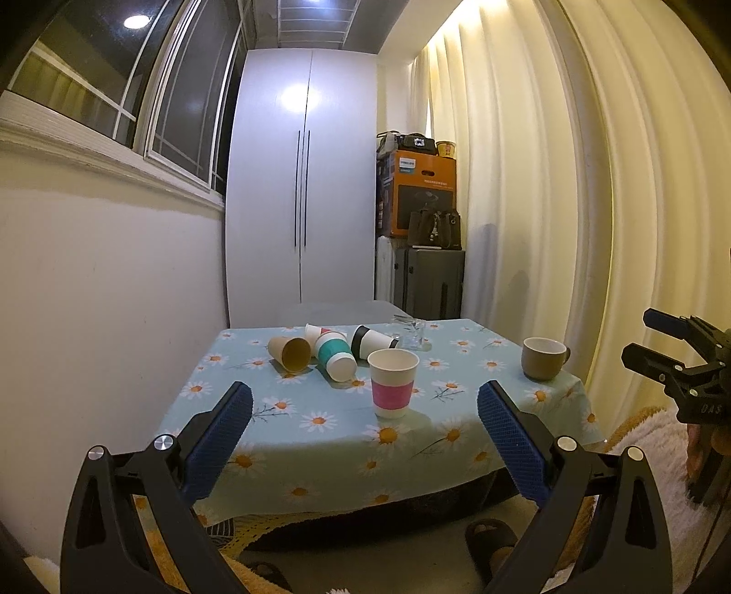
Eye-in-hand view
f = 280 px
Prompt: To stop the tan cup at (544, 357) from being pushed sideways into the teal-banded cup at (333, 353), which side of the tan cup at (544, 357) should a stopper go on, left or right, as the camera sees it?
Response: left

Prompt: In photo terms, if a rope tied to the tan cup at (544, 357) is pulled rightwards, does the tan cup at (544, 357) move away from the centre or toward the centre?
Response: away from the centre

